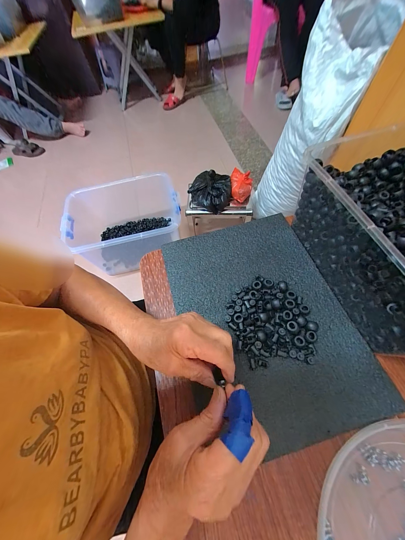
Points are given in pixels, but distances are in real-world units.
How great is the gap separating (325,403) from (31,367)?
335mm

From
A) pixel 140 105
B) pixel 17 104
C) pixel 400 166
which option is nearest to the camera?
pixel 400 166

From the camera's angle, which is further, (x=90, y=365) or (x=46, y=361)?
(x=90, y=365)

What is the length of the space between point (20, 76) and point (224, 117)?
166.9 cm

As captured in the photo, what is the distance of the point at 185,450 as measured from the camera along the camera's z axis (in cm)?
16.4

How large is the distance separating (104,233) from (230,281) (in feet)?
3.123

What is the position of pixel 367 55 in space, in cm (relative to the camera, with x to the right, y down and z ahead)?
(35.3, -45.8, 41.9)

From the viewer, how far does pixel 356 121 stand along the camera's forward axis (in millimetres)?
477

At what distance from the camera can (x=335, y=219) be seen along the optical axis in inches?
10.47

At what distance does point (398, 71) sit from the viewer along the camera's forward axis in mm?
385

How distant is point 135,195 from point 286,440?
3.568 ft

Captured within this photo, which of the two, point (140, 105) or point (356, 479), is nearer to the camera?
point (356, 479)

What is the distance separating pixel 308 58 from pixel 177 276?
0.687 meters

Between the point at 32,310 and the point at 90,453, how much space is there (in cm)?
16.9

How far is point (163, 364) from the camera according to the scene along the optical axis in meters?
0.203

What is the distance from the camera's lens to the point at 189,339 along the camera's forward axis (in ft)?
0.634

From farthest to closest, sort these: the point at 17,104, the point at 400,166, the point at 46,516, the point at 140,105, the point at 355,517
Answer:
the point at 140,105
the point at 17,104
the point at 400,166
the point at 355,517
the point at 46,516

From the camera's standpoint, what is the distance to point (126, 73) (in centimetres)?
167.3

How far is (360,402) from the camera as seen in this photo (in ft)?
0.805

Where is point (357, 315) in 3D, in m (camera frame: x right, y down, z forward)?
(0.221, 0.065, 0.280)

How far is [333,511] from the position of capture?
209 millimetres

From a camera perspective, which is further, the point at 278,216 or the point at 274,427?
the point at 278,216

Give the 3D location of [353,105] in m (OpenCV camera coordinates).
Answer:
(0.362, -0.395, 0.472)
